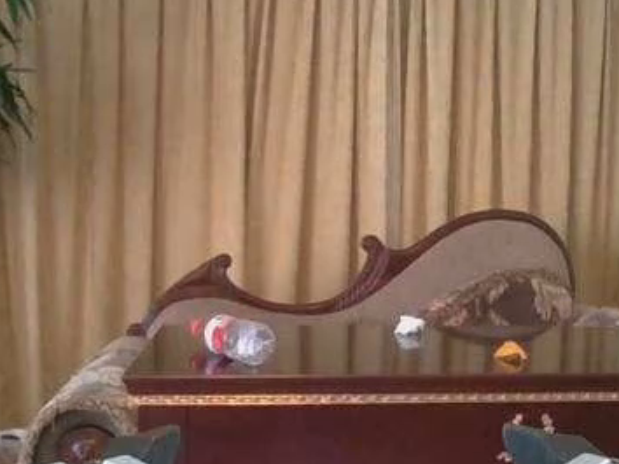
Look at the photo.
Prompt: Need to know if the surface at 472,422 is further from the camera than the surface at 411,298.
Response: nope

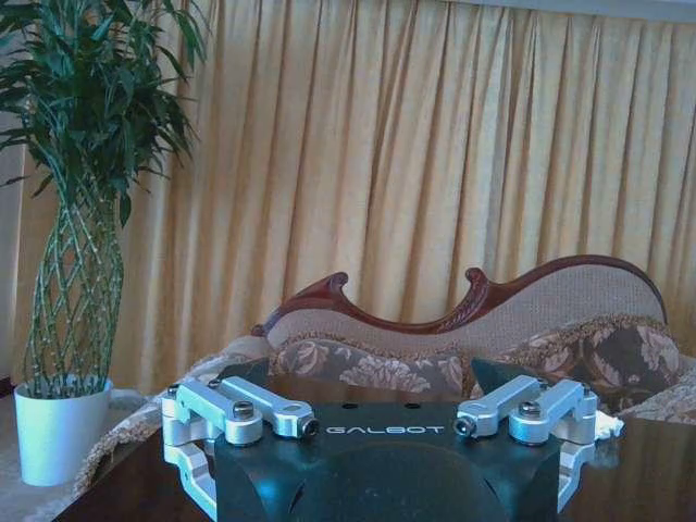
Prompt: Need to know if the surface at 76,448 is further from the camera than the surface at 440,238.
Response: nope

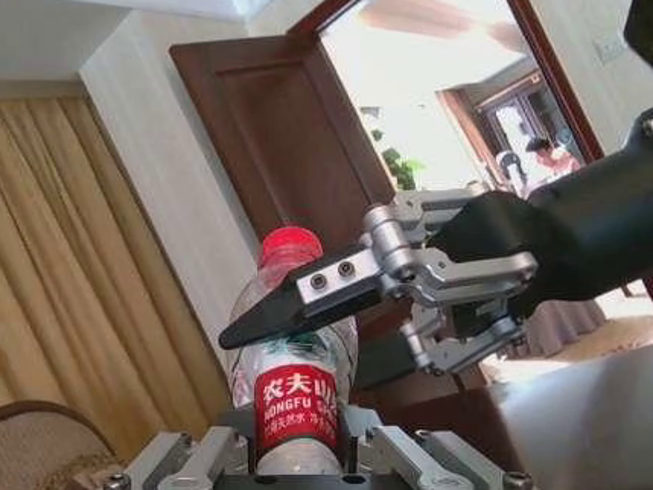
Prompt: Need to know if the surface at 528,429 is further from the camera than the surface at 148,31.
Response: nope

